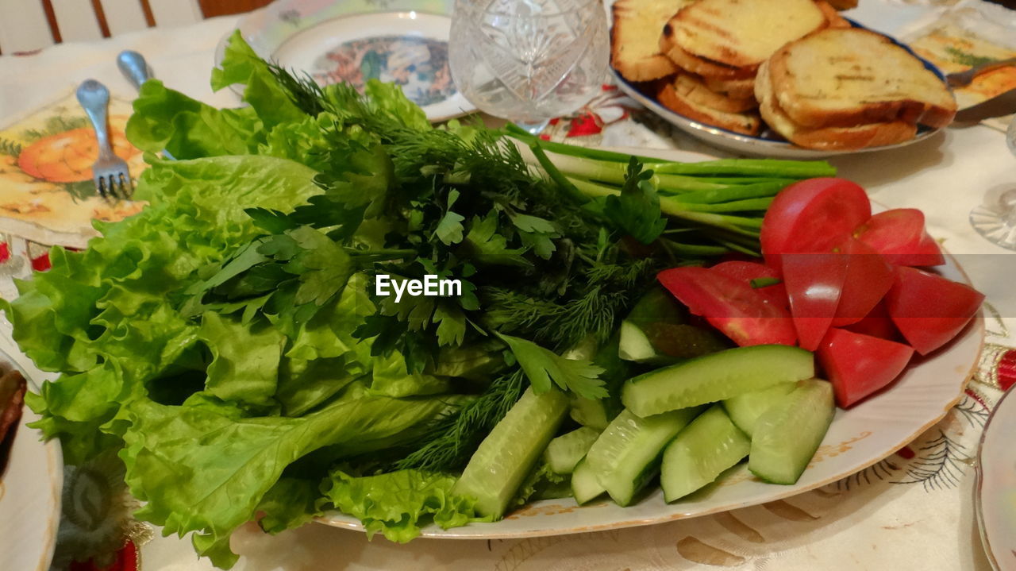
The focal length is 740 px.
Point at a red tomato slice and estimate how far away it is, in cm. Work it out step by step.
Location: (729, 306)
Edge pixels: (661, 271), (795, 339)
Size in the image = √((795 - 661)² + (339 - 271)²) = 150 px
True size ≈ 6.6 cm
Distance = focal length × true size / size in the image = 740 × 6.6 / 150 = 32.6 cm
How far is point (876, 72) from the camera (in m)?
0.48
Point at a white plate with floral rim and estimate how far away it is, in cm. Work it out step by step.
Location: (739, 484)
Edge pixels: (317, 519), (972, 372)
Size in the image = √((972 - 317)² + (519 - 372)²) = 671 px
True size ≈ 26.8 cm
Distance = focal length × true size / size in the image = 740 × 26.8 / 671 = 29.6 cm
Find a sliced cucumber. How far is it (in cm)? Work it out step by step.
Location: (717, 377)
Edge pixels: (621, 399), (813, 356)
Size in the image = √((813 - 621)² + (399 - 356)²) = 197 px
True size ≈ 8.0 cm
Distance = focal length × true size / size in the image = 740 × 8.0 / 197 = 30.1 cm
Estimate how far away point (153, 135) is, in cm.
35.7
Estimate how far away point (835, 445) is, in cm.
30.1
